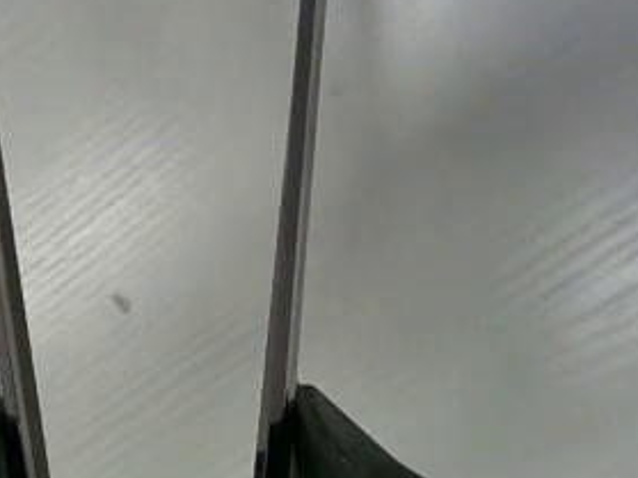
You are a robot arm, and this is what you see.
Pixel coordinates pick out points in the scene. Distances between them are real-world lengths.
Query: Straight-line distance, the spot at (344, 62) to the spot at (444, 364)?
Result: ~3.3 in
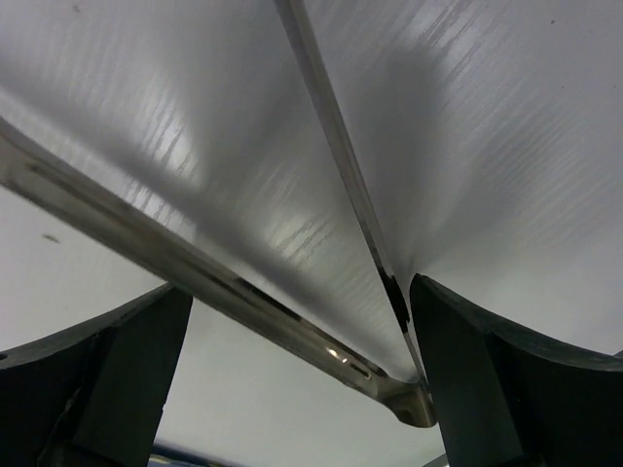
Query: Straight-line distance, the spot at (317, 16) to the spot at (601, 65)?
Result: ~3.4 in
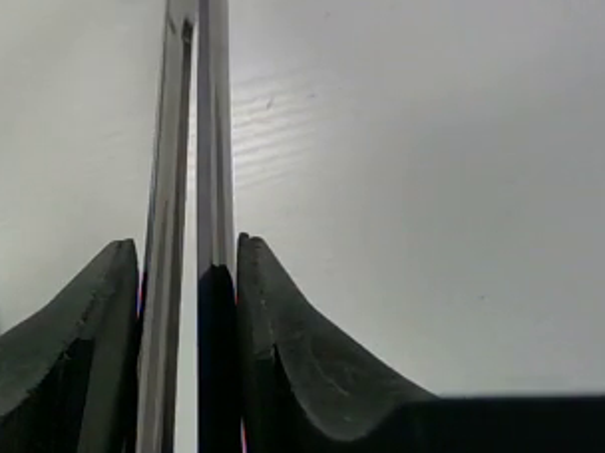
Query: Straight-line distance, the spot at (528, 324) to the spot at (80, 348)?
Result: ~12.2 in
